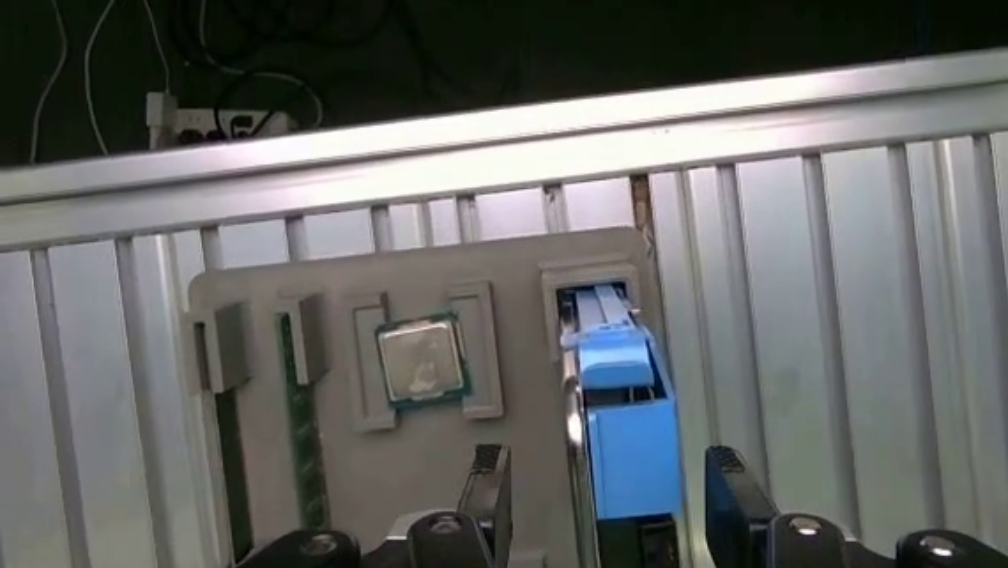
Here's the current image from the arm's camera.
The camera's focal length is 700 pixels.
Sweeping the processor chip seen at (421, 360) farther from the disk seen at (623, 413): fingers go on which side of the processor chip seen at (421, 360), left or right, in the camera view?
right
Moving the memory stick seen at (305, 446) away from the photo's centre by pushing: which side is the pusher on, right or left?
right
If the disk seen at (623, 413) got shoved away from the memory stick seen at (305, 446), would it move to the right from the camera's view?
yes
Suppose we store range-from-camera for the processor chip seen at (421, 360) and the disk seen at (623, 413). Which gets the maximum of the two ranges, the disk seen at (623, 413) or the processor chip seen at (421, 360)?
the processor chip
